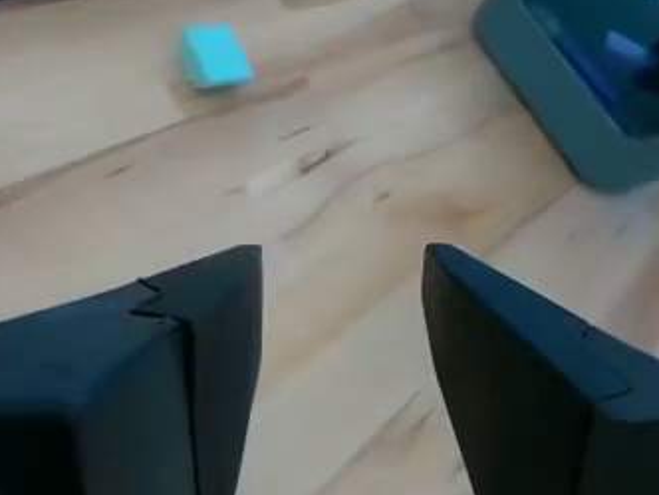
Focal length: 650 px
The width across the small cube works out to 1.4 inches.
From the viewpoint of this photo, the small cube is 13.2 inches away.
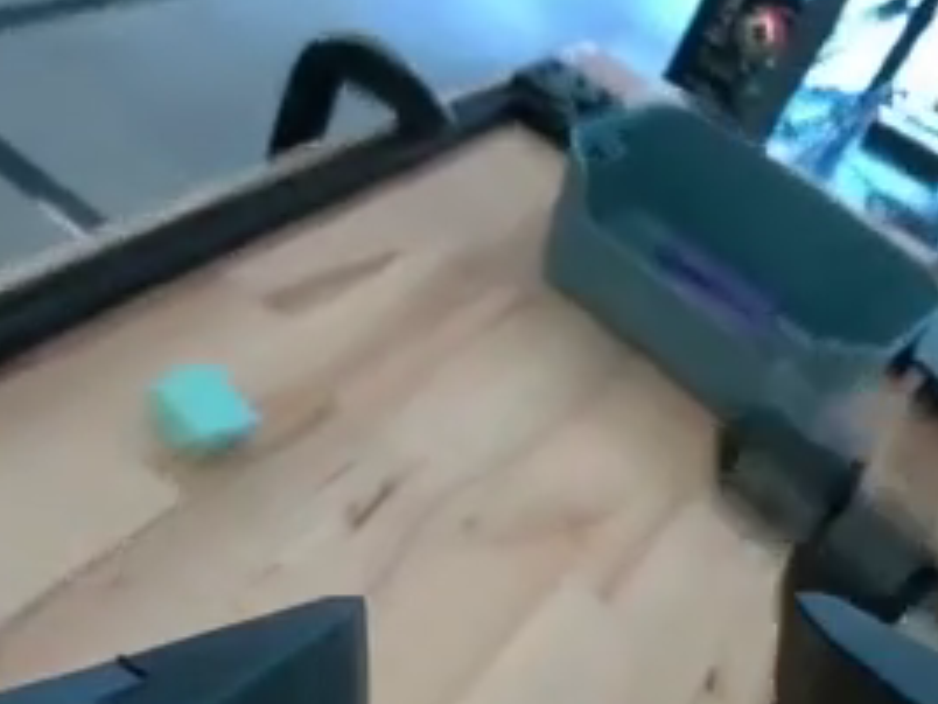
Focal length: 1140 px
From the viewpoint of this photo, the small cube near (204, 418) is 17.6 inches away.
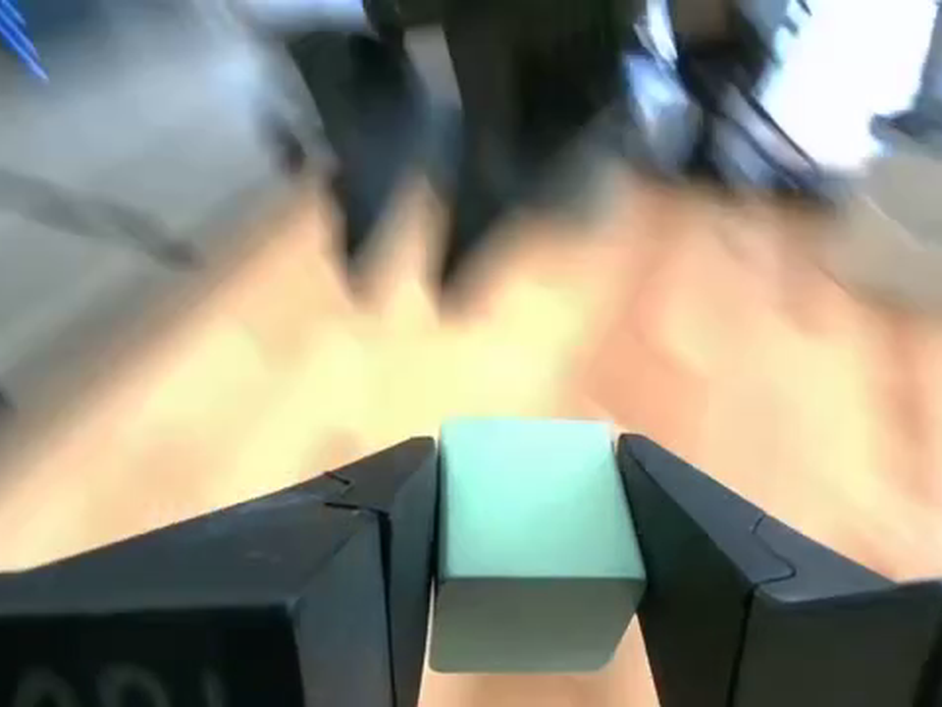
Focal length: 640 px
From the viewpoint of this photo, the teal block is 3.4 inches away.
